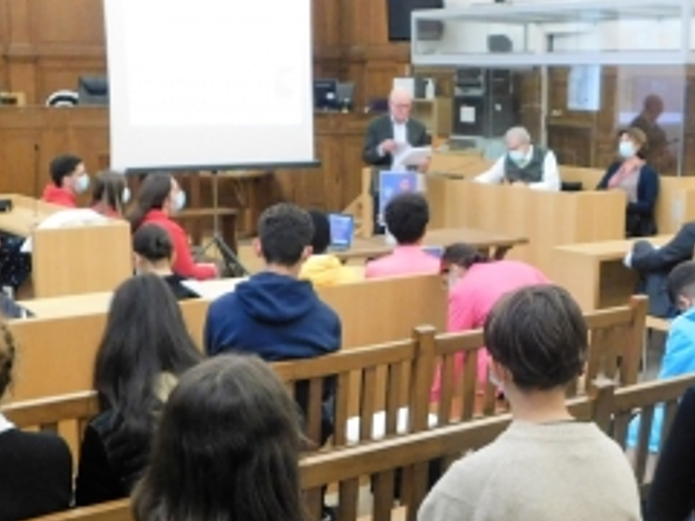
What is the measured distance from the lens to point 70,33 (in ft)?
37.5

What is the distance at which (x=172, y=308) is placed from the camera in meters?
2.57

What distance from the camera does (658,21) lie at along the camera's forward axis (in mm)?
7822

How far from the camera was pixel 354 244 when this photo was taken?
22.4 feet

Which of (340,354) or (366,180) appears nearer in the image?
(340,354)

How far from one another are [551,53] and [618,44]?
2.02 ft

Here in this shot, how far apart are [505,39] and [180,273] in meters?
5.00

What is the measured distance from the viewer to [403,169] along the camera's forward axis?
8349 mm

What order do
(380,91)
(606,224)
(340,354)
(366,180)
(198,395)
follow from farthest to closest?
(380,91)
(366,180)
(606,224)
(340,354)
(198,395)

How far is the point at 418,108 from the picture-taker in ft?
32.7

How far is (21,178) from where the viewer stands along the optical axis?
32.3 ft

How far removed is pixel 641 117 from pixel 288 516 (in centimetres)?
685

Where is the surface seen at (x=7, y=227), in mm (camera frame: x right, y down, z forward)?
(-2016, -182, 7081)

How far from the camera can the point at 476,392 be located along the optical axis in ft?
11.7

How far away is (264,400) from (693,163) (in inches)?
266

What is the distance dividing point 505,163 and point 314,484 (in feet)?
19.7

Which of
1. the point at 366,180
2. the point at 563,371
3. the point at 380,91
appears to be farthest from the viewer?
the point at 380,91

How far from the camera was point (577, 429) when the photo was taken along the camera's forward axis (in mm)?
1866

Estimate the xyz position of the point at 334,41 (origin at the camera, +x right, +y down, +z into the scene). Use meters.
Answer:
(-0.10, -2.33, 12.24)

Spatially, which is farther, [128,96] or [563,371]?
[128,96]

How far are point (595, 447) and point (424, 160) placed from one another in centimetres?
661

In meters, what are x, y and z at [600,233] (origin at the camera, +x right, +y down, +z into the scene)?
(1.64, -0.18, 7.00)
